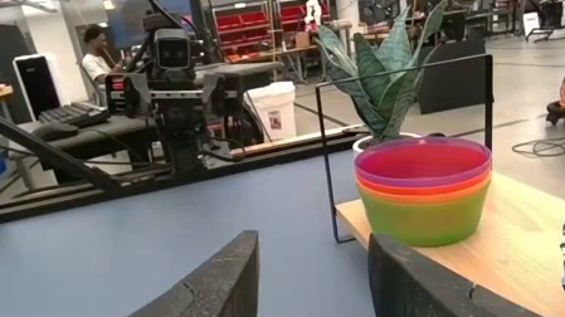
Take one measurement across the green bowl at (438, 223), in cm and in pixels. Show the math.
Actual size ≈ 9.5 cm
Opposite edges: (368, 215), (480, 215)
Size in the image = 480 - 368 = 112 px
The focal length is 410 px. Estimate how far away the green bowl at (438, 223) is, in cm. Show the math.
Depth = focal length * actual size / size in the image = 410 * 9.5 / 112 = 34.8 cm
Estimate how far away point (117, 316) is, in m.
0.41
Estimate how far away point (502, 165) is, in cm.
262.7
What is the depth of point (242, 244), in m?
0.10
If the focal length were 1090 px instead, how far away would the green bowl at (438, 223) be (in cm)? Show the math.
Depth = focal length * actual size / size in the image = 1090 * 9.5 / 112 = 92.5 cm
